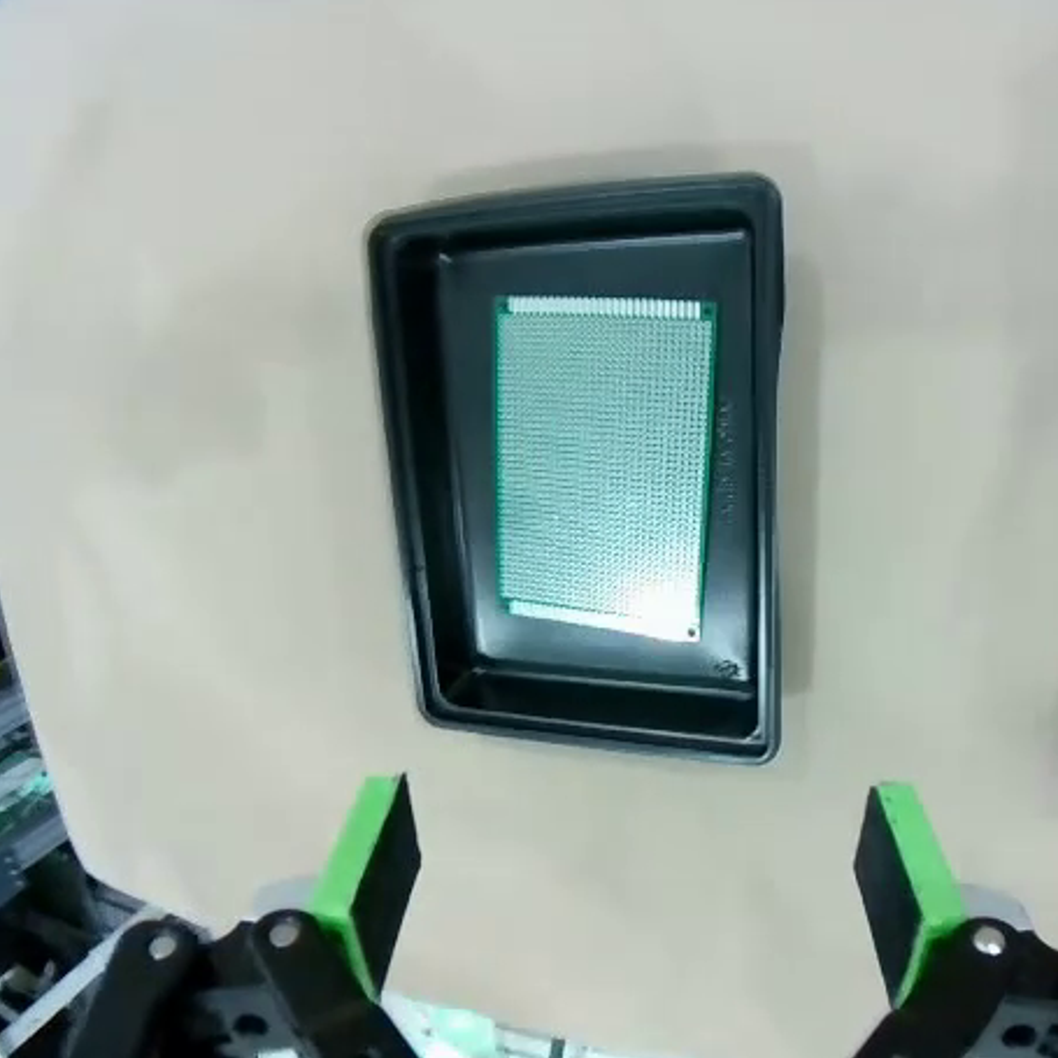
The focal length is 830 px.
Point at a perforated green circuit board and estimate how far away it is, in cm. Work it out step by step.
Position in the image: (603, 454)
Edges: (596, 626), (606, 299)
Size in pixels = √((606 - 596)² + (626 - 299)²) = 327 px
Actual size ≈ 12.0 cm
Distance from the camera = focal length · actual size / size in pixels = 830 · 12.0 / 327 = 30.5 cm
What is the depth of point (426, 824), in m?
0.367
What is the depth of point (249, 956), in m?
0.091
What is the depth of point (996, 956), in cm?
8.8
